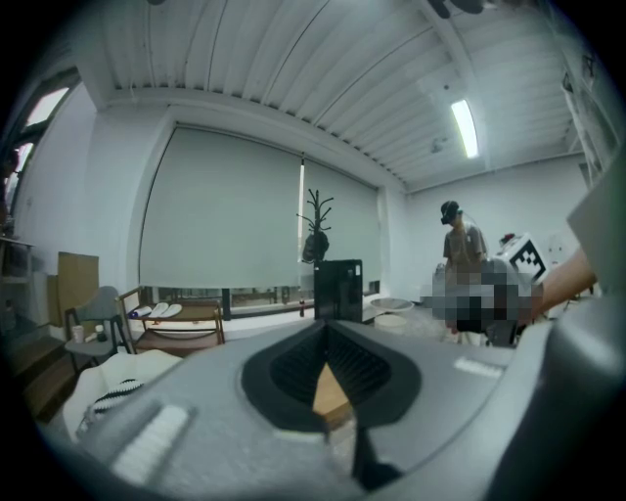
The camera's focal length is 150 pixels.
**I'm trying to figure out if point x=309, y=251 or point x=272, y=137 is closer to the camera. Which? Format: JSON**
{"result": "point x=309, y=251"}

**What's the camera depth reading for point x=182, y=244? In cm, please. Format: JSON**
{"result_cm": 111}

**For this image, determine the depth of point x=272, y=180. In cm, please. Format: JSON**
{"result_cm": 166}

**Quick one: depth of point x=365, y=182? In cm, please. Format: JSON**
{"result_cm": 265}

